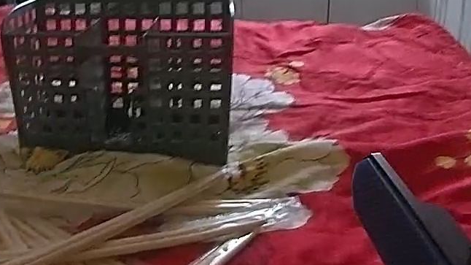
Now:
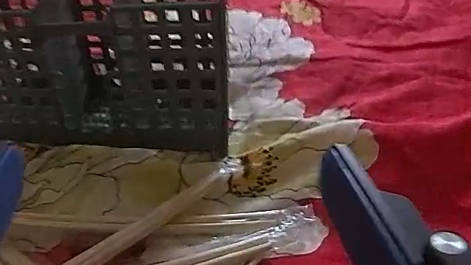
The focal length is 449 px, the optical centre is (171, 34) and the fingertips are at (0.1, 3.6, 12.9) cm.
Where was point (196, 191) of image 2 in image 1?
[203, 183]
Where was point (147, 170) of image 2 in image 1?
[162, 169]
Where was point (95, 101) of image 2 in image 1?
[112, 126]
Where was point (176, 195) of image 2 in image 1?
[187, 185]
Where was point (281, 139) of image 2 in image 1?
[271, 153]
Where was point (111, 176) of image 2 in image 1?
[131, 173]
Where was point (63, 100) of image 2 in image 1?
[92, 113]
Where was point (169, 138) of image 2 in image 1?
[179, 148]
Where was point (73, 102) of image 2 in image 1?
[98, 120]
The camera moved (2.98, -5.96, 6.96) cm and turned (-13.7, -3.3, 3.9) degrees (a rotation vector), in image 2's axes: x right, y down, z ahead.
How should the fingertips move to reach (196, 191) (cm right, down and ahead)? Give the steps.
In image 1: (203, 183)
Lens distortion: small
Corrected for the turn = (203, 183) rotated by (13.7, 3.3, -3.9) degrees = (233, 68)
Disparity in y = 68 - 191 = -123 px
Pixels from centre = 68 - 34 = 34 px
Depth = (focal length × move down - pixels from centre × move ahead) / disparity = (449 × (-5.96) - 34 × 6.96) / (-123) = (-2676.04 - 236.64) / (-123) = -2912.68 / (-123) = 23.7 cm
Right of the camera ≈ 1.4 cm
Down from the camera ≈ 8.7 cm
Offset = (right, down, depth) - fingertips = (1.4, 8.7, 23.7) - (0.1, 3.6, 12.9) = (1.3, 5.1, 10.8) cm
Would the fingertips close on that exact spot? no
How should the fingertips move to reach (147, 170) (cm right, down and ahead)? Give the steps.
In image 1: (162, 169)
Lens distortion: small
Corrected for the turn = (162, 169) rotated by (13.7, 3.3, -3.9) degrees = (193, 57)
Disparity in y = 57 - 170 = -113 px
Pixels from centre = 57 - 34 = 23 px
Depth = (focal length × move down - pixels from centre × move ahead) / disparity = (449 × (-5.96) - 23 × 6.96) / (-113) = (-2676.04 - 160.08) / (-113) = -2836.12 / (-113) = 25.1 cm
Right of the camera ≈ -1.4 cm
Down from the camera ≈ 7.9 cm
Offset = (right, down, depth) - fingertips = (-1.4, 7.9, 25.1) - (0.1, 3.6, 12.9) = (-1.5, 4.3, 12.2) cm
Would the fingertips close on that exact spot? no
